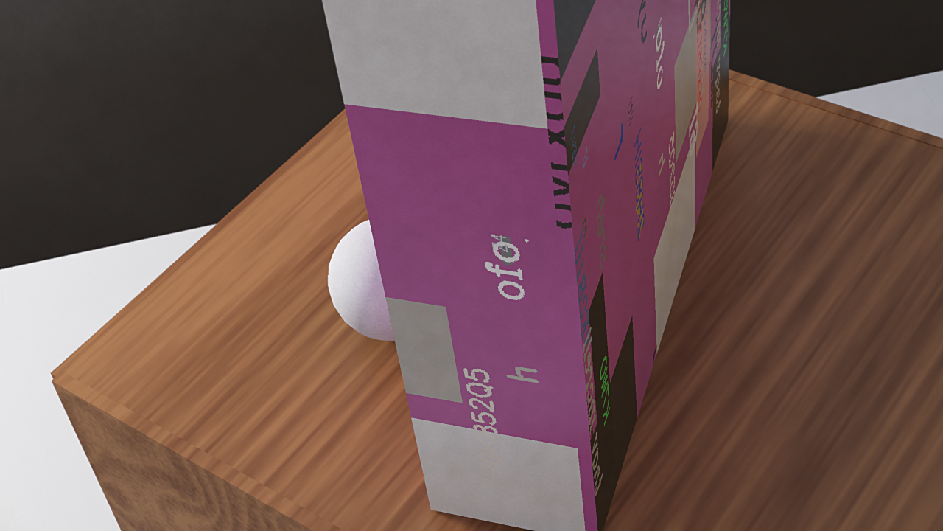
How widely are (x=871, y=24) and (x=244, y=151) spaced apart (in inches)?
21.46

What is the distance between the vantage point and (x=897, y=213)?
53.9 cm

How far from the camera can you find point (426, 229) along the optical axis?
1.234 ft

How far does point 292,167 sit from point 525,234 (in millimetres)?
245

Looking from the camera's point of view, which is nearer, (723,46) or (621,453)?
(621,453)

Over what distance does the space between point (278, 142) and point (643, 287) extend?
82.0cm

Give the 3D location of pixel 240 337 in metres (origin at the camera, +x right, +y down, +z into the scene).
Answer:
(-0.082, 0.026, 0.530)

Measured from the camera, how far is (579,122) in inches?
13.81

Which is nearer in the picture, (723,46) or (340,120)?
(723,46)

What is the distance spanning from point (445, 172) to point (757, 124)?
0.254 metres

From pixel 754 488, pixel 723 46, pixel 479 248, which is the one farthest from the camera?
pixel 723 46

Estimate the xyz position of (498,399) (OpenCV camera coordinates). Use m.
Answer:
(0.007, 0.037, 0.416)

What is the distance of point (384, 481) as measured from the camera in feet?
1.568

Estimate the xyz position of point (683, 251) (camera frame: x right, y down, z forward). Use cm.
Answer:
(7.4, -0.5, 52.5)

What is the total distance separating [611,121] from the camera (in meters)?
0.384

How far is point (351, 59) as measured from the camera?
343 mm

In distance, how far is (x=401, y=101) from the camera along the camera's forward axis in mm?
347

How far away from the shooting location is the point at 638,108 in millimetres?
414

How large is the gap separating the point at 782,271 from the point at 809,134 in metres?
0.075

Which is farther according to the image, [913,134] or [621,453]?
[913,134]

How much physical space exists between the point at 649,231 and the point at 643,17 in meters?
0.079

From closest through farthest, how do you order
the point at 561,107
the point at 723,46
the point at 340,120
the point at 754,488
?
the point at 561,107 → the point at 754,488 → the point at 723,46 → the point at 340,120

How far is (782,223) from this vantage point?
54.1 cm
